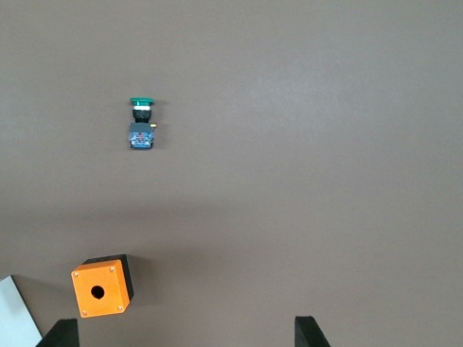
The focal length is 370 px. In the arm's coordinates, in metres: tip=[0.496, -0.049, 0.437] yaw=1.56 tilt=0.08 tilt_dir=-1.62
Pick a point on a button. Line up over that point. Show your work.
Button: at (141, 126)
Where the gripper would land: (223, 196)
Offset right in the picture ~ -0.125 m
Offset up in the picture ~ 0.115 m
Picture right, in the arm's axes = (cos(yaw), sin(yaw)) = (cos(1.56), sin(1.56)) = (0.011, 1.000)
Picture up, in the arm's axes = (-sin(yaw), cos(yaw)) = (-1.000, 0.011)
Move = offset right * picture right + offset up * picture up = -0.125 * (0.011, 1.000) + 0.115 * (-1.000, 0.011) = (-0.116, -0.124) m
Target = tip + move = (0.496, -0.049) + (-0.116, -0.124) = (0.380, -0.173) m
Distance to move = sqrt((-0.116)**2 + (-0.124)**2) = 0.170 m
Lined up before moving (within 0.02 m)? 0.170 >= 0.02, so no
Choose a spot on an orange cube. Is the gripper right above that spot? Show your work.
Orange cube: at (102, 286)
Where the gripper would land: (223, 196)
Offset right in the picture ~ -0.187 m
Offset up in the picture ~ -0.133 m
Picture right, in the arm's axes = (cos(yaw), sin(yaw)) = (cos(1.56), sin(1.56)) = (0.011, 1.000)
Picture up, in the arm's axes = (-sin(yaw), cos(yaw)) = (-1.000, 0.011)
Move = offset right * picture right + offset up * picture up = -0.187 * (0.011, 1.000) + (-0.133) * (-1.000, 0.011) = (0.131, -0.188) m
Target = tip + move = (0.496, -0.049) + (0.131, -0.188) = (0.627, -0.237) m
Distance to move = sqrt(0.131**2 + (-0.188)**2) = 0.229 m
Lined up (within 0.02 m)? 0.229 >= 0.02, so no
